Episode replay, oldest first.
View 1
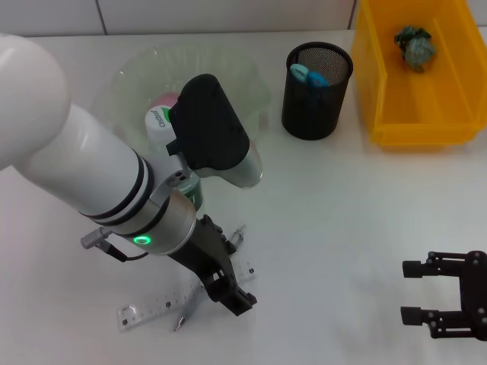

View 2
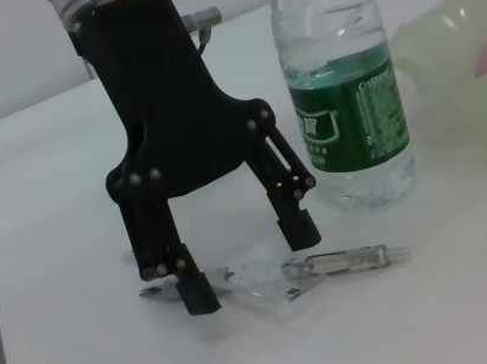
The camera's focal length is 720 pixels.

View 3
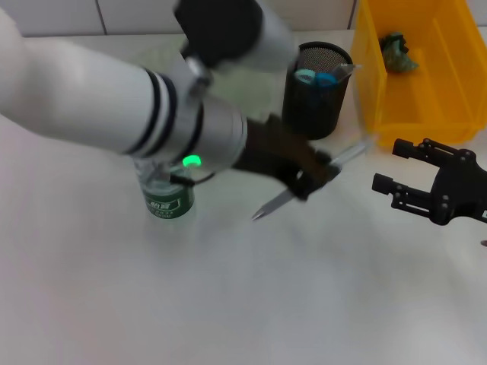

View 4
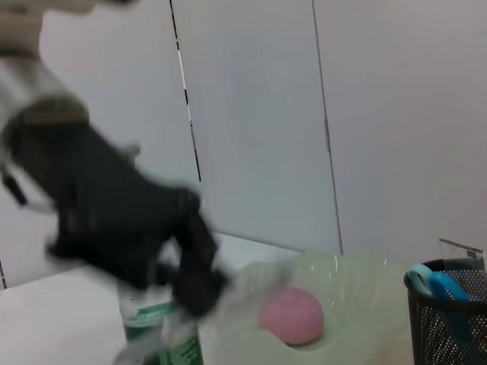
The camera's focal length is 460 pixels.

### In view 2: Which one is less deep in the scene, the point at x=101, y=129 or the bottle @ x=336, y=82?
The bottle @ x=336, y=82.

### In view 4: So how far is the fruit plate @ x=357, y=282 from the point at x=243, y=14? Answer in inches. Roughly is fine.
19 inches.

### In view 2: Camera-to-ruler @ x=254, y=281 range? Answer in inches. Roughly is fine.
15 inches.

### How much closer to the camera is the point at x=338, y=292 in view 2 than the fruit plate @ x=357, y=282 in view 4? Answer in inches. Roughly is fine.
6 inches.

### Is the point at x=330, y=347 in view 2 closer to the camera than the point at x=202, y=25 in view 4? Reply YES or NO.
YES.

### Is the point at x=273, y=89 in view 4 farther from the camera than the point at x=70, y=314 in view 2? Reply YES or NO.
YES.

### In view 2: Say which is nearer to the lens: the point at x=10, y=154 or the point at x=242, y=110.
The point at x=242, y=110.

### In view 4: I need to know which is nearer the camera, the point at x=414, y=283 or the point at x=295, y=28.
The point at x=414, y=283.

